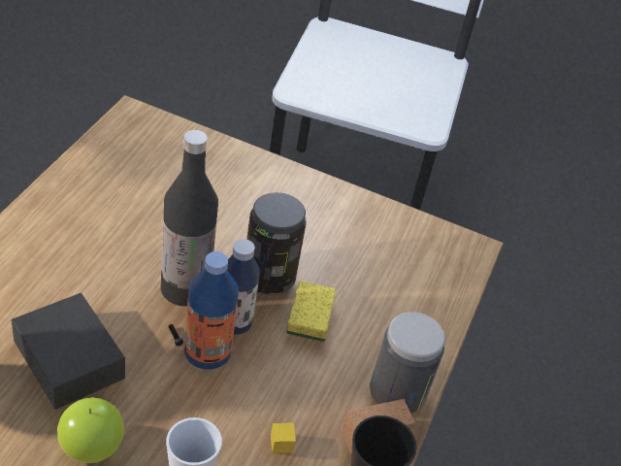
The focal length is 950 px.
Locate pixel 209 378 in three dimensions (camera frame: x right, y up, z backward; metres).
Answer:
(-0.145, -0.208, -1.365)

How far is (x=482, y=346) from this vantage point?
7.948 feet

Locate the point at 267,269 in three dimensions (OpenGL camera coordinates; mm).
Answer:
(-66, -55, -1446)

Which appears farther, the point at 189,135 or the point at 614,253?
the point at 614,253

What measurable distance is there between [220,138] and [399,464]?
2.438 feet

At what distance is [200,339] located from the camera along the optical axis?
133.1 centimetres

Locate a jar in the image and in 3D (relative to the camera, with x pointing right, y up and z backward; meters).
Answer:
(277, 240), at (-0.049, -0.011, -1.401)

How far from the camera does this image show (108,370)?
51.46 inches

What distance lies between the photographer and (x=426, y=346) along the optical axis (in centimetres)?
128.2

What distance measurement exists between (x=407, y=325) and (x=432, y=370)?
0.070 meters

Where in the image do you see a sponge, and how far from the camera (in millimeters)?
[310, 311], 1448 millimeters

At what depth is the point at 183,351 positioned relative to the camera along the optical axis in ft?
4.568

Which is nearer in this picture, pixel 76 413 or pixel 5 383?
pixel 76 413

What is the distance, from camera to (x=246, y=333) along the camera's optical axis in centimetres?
143.2

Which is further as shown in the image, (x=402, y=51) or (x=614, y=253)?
(x=614, y=253)

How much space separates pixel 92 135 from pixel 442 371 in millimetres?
753

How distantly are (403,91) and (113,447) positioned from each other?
140.2cm

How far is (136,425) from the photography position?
129.4cm

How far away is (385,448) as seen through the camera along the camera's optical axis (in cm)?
127.1

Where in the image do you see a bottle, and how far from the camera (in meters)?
[187, 221], 1.328 meters
